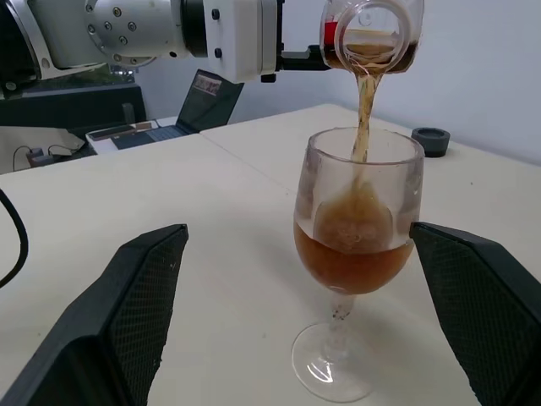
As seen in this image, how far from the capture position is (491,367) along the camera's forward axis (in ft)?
0.219

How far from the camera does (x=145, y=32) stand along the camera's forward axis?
22.1 centimetres

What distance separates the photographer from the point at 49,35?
0.215 meters

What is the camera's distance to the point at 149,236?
3.37 inches

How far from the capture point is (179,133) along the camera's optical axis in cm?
107.0

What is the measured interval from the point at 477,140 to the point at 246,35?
57.6cm

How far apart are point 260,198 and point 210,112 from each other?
24.62 inches

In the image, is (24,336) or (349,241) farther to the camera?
(24,336)

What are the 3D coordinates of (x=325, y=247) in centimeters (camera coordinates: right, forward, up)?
(3.1, 17.6, -2.3)

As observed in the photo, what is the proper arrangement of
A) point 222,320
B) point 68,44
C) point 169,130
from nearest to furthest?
point 68,44, point 222,320, point 169,130

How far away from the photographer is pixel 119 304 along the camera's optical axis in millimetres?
61

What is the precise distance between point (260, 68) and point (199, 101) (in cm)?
89.6

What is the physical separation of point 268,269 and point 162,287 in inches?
10.52

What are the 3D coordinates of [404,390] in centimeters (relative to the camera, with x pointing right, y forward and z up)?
(9.7, 23.1, -13.0)

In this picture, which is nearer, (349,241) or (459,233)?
(459,233)

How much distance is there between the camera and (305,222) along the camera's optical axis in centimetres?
18.4

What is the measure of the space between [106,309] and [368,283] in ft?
0.478

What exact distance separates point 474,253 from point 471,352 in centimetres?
2.2

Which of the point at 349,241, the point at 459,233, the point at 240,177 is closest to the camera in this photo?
the point at 459,233

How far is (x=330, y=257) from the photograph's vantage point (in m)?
0.176

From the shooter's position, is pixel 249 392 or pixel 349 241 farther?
pixel 249 392

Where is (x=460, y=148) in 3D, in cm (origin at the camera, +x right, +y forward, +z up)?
(35.3, 60.2, 10.0)

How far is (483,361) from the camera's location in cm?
6.9
